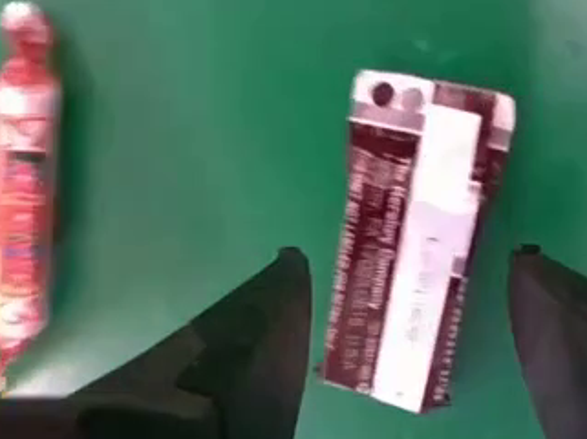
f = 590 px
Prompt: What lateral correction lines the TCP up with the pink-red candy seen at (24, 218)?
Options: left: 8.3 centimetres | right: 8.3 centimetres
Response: left: 8.3 centimetres

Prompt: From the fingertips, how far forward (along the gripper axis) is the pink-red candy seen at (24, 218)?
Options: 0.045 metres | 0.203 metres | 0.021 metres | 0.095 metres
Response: 0.021 metres

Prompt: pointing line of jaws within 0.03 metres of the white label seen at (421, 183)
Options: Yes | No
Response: Yes

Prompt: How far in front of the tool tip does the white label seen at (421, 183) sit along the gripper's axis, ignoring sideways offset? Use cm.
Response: 1.0 centimetres.

